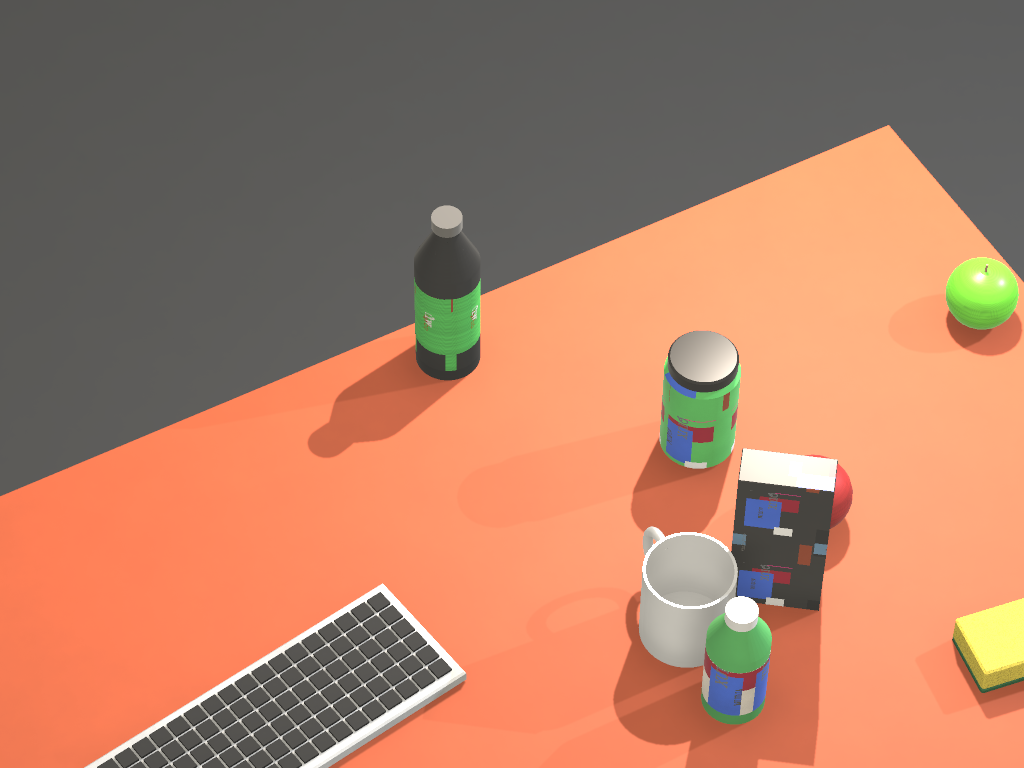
Q: Could you estimate how far the point at 790,620 is from the camera? In metres, please.
A: Approx. 3.27 m.
Q: The box at 782,527 nearer to the lens than the point at 216,223?
A: Yes.
Q: I'd like the distance from the camera to the jar at 700,399. In metres, please.
A: Approx. 3.29 m.
Q: Find the distance between the mug at 683,593 and the camera. In metres, please.
A: Approx. 3.28 m.
Q: Find the real distance, not the image one, between the mug at 683,593 and the bottle at 447,299. In metres, please.
A: Approx. 0.37 m.
Q: In this picture, how far from the camera is the bottle at 447,299? In metres, please.
A: Approx. 3.35 m.
Q: How far off is the point at 285,726 from whoever took this picture? In metres, please.
A: Approx. 3.17 m.
